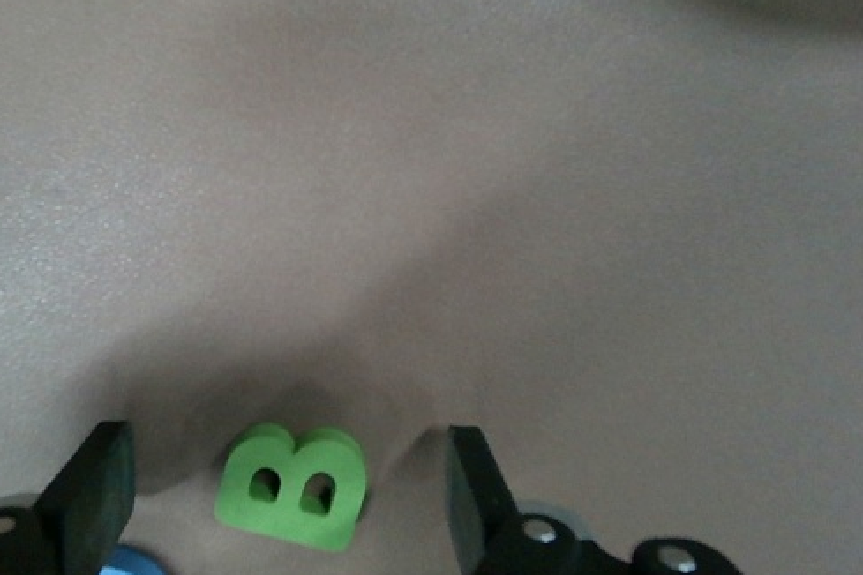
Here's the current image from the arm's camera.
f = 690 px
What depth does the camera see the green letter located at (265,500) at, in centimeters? 14.6
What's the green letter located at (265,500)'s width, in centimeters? 3.0
